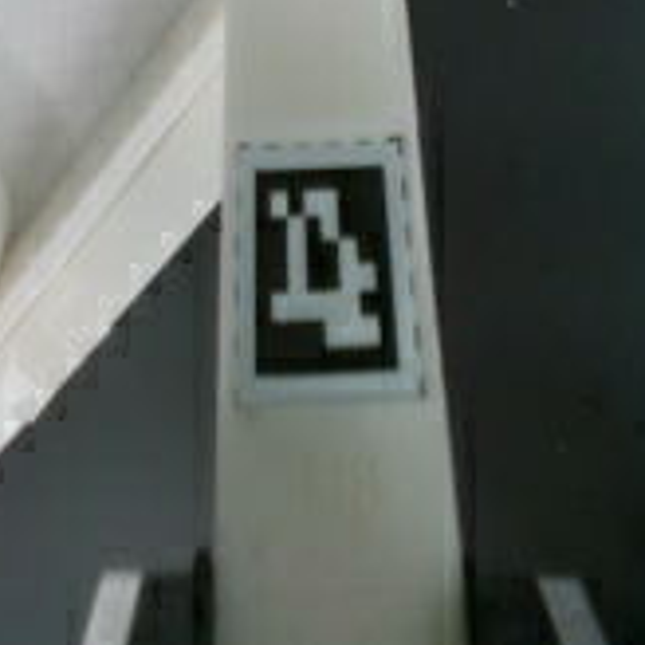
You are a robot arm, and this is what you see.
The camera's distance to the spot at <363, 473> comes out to 8.0 cm.
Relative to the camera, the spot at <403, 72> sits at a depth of 9.5 cm.
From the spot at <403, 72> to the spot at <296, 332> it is 2.9 cm.
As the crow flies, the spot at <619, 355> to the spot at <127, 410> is 22.0 cm.
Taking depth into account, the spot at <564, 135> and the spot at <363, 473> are 17.7 cm apart.
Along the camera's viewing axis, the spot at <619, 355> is 27.4 cm out.
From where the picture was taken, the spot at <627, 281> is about 25.7 cm away.
